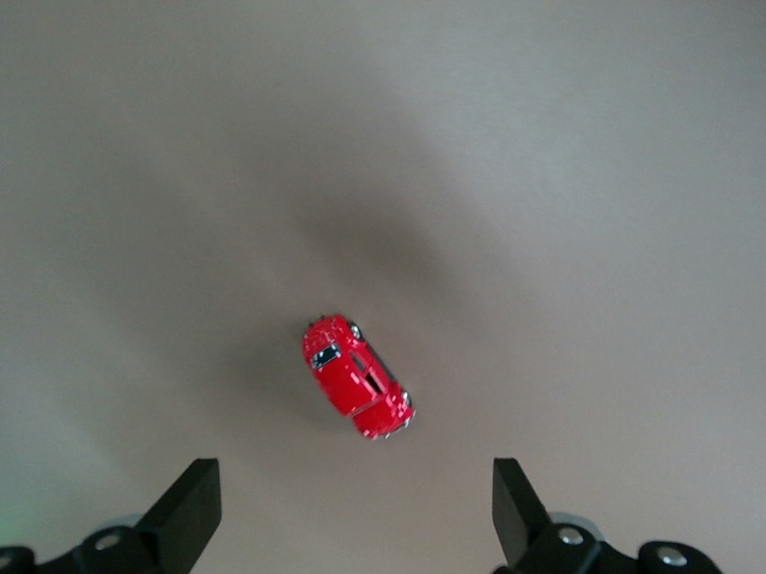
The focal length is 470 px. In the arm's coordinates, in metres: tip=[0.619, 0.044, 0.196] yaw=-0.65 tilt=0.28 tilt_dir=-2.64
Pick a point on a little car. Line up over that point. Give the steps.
Little car: at (350, 371)
Spot straight below the gripper: (401, 290)
Gap right in the picture: about -0.033 m
Gap up in the picture: about -0.045 m
Picture right, in the arm's axes = (cos(yaw), sin(yaw)) = (cos(-0.65), sin(-0.65)) = (0.796, -0.605)
Picture up, in the arm's axes = (-sin(yaw), cos(yaw)) = (0.605, 0.796)
Move = gap right * picture right + gap up * picture up = -0.033 * (0.796, -0.605) + (-0.045) * (0.605, 0.796) = (-0.053, -0.016) m
Goal = tip + move = (0.619, 0.044) + (-0.053, -0.016) = (0.566, 0.028) m
Distance to move = sqrt((-0.053)^2 + (-0.016)^2) = 0.055 m
Lined up before the move (within 0.02 m)? 0.055 >= 0.02, so no
